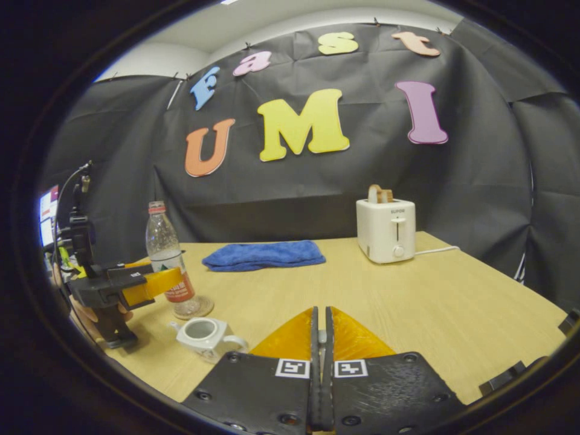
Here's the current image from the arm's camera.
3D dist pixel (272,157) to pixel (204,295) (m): 0.601
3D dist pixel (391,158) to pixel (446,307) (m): 0.541
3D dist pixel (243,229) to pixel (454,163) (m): 0.856
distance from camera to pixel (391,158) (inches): 22.0
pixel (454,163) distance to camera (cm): 44.7
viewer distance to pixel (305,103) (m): 0.672
